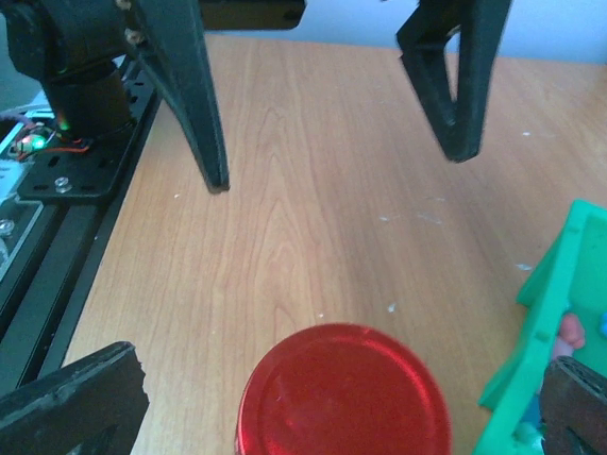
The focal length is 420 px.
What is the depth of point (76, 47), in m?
0.301
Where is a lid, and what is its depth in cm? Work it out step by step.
Position in the image: (340, 410)
Endpoints: (240, 402), (444, 402)
Apparent size = 444 - 240 = 204 px
Real size ≈ 6.1 cm
Depth = focal length · real size / apparent size = 420 · 6.1 / 204 = 12.6 cm
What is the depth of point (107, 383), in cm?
7.9
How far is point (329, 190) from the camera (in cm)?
37.4
